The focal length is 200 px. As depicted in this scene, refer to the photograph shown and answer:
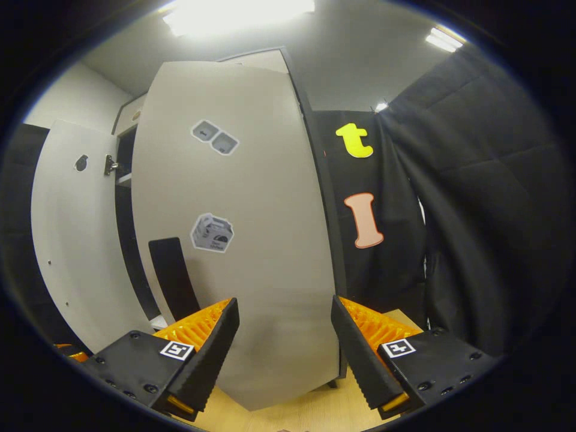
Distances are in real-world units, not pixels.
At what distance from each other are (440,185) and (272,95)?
2.583 ft

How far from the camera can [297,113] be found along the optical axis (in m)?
0.277

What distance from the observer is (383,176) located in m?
0.909

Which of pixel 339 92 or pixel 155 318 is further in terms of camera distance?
pixel 339 92

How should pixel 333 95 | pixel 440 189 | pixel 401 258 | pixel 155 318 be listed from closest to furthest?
pixel 155 318 < pixel 440 189 < pixel 401 258 < pixel 333 95

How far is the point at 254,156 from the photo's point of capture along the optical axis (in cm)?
27.2

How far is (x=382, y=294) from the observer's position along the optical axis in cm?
79.7

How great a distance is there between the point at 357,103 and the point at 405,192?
901 mm

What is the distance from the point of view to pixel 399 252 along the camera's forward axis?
807mm

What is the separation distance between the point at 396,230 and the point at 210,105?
925 mm

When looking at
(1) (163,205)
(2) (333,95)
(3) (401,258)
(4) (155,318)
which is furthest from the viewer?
(2) (333,95)

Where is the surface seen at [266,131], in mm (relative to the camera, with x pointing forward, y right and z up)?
(274, -33, 152)

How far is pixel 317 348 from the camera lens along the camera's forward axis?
27.0 centimetres

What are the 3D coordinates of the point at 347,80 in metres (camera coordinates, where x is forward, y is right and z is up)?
(1.298, 0.571, 1.447)

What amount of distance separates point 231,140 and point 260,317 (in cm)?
32.4

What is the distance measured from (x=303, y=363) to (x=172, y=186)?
44.5 cm

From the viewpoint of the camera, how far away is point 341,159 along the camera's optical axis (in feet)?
3.056

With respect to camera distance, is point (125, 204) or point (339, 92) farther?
point (339, 92)

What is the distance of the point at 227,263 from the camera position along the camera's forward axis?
26.6cm

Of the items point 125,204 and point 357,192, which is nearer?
point 125,204

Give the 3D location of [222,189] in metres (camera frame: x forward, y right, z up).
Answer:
(0.267, -0.095, 0.044)

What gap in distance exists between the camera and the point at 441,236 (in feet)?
2.126

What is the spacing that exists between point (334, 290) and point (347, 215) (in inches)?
25.39
